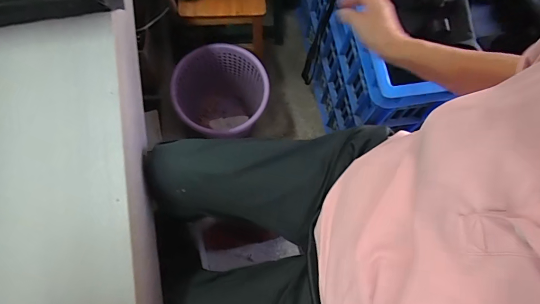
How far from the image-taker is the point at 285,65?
1351 mm

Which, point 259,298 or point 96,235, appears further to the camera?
point 259,298

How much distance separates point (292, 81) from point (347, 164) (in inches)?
34.63

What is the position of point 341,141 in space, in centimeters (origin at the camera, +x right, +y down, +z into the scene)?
(10.9, -1.6, 53.2)

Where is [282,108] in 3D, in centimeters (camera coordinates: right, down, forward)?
(4.6, -16.0, 127.2)

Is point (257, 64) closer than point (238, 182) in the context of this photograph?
No

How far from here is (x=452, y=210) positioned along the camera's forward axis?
0.905 feet

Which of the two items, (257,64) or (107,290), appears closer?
(107,290)

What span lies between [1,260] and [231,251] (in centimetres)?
73.4

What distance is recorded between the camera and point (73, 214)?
0.443m

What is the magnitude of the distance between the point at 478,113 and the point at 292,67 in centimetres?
110.5

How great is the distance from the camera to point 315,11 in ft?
3.531

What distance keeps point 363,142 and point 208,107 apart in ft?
2.561

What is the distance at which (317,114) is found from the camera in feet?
4.143

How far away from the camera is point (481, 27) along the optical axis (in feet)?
2.342

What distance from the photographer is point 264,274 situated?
20.89 inches

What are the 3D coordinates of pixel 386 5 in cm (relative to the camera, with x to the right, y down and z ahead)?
(17.8, -22.4, 53.4)

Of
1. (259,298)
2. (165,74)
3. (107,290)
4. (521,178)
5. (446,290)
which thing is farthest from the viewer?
(165,74)

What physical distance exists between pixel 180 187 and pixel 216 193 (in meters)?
0.054

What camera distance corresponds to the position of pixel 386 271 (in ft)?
1.110

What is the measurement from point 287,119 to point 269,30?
1.149 feet

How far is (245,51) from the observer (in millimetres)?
1007

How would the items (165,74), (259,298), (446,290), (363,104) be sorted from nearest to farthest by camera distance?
(446,290) < (259,298) < (363,104) < (165,74)
